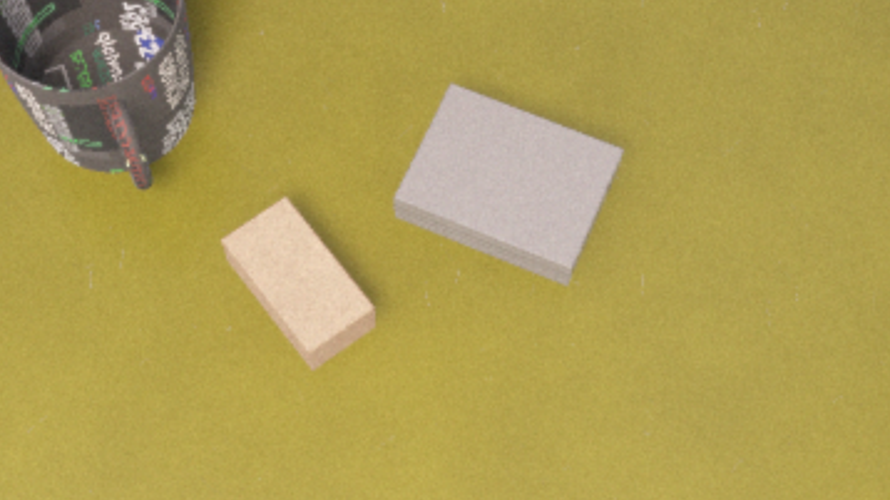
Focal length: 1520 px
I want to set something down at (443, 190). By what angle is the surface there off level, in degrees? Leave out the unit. 0
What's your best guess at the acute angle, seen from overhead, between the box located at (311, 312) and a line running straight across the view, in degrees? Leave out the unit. 52
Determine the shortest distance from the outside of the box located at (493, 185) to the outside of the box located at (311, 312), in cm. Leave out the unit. 4.5
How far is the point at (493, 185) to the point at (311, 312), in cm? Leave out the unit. 11.7
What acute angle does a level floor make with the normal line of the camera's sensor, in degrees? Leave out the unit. 66
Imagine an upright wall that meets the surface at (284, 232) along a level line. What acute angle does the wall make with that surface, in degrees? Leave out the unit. 90
